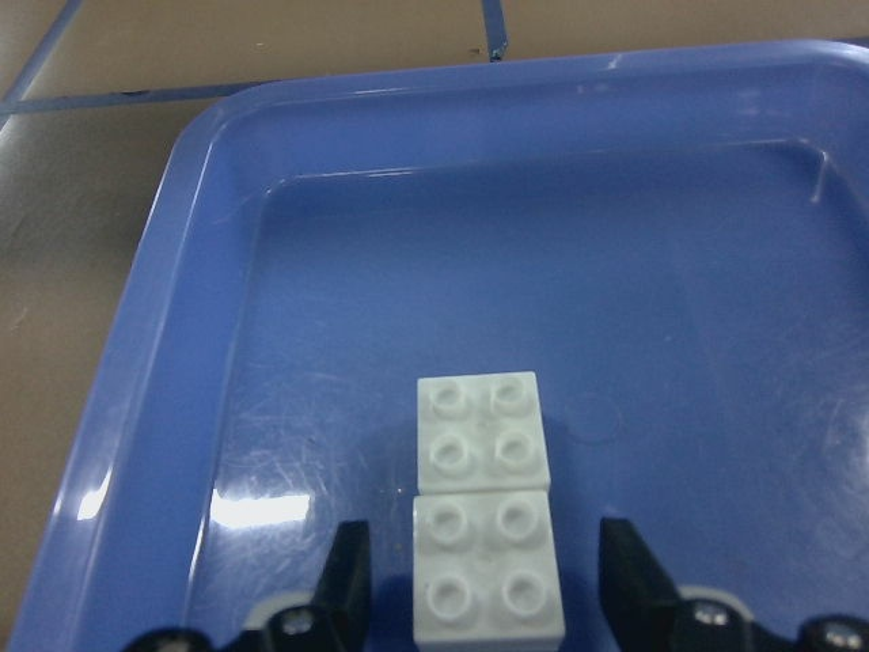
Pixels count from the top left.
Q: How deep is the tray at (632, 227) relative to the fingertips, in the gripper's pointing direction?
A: 7.5 cm
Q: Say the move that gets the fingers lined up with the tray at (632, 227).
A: right: 5.7 cm, then up: 8.5 cm
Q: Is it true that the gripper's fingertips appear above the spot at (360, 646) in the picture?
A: yes
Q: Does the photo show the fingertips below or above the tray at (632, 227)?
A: below
